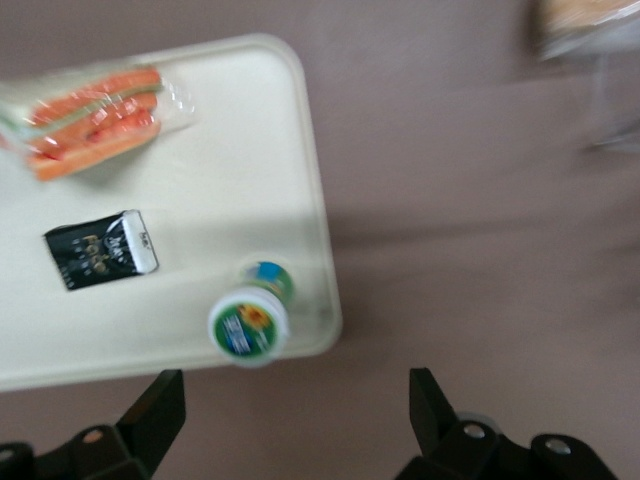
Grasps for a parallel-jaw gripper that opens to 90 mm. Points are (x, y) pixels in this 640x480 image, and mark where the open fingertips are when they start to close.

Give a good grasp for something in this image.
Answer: [[208, 292], [300, 333]]

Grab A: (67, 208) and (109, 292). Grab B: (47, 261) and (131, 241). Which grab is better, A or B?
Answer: A

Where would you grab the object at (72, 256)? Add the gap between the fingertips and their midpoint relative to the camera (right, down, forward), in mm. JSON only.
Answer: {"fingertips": [[93, 205], [123, 286]], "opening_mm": 74, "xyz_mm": [-188, 6, 334]}

